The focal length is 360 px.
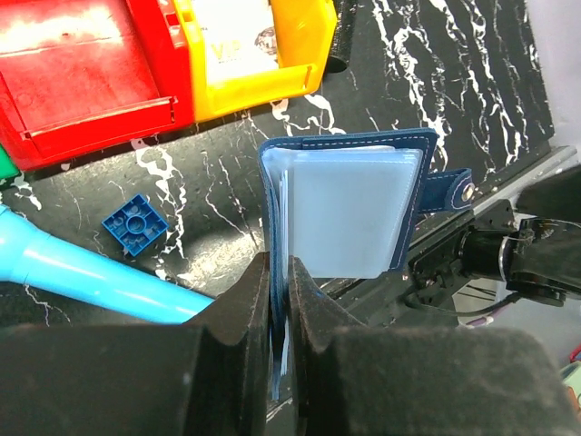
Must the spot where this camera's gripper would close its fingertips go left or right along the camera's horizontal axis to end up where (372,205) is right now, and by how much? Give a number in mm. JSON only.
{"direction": "right", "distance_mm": 44}

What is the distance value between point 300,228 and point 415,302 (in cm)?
29.4

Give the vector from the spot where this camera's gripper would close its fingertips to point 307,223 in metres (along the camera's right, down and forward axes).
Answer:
(0.014, -0.017, 0.033)

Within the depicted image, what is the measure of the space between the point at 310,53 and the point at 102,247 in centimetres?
23.3

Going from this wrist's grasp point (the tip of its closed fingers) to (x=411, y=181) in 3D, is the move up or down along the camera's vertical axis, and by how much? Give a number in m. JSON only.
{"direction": "up", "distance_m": 0.036}

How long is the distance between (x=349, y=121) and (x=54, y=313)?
0.318 m

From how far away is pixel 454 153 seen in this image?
1.470 ft

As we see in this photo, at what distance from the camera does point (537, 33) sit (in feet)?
1.697

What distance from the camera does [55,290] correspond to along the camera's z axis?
0.775ft

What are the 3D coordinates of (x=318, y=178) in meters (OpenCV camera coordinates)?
(0.016, -0.019, 0.161)

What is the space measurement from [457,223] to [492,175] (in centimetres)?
9.8

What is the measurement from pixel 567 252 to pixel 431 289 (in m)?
0.144

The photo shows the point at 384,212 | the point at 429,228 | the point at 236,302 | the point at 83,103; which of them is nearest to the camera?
the point at 236,302

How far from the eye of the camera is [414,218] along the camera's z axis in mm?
185

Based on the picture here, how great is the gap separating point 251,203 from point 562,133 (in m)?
0.537

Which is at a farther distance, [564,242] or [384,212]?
[564,242]

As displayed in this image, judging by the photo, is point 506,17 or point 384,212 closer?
point 384,212

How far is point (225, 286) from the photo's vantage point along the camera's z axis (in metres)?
0.322

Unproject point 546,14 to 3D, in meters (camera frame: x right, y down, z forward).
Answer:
(0.376, -0.295, 0.503)

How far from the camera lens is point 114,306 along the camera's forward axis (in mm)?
251

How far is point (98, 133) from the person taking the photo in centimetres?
23.8

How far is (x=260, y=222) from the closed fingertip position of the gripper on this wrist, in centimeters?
18.7

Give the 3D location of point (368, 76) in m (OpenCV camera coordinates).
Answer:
(0.092, -0.157, 0.385)

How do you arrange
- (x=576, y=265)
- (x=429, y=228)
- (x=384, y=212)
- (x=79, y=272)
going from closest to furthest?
(x=384, y=212)
(x=79, y=272)
(x=576, y=265)
(x=429, y=228)

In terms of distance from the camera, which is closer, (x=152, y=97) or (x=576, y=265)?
(x=152, y=97)

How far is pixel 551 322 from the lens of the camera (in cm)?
56.2

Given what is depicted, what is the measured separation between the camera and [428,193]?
0.178 meters
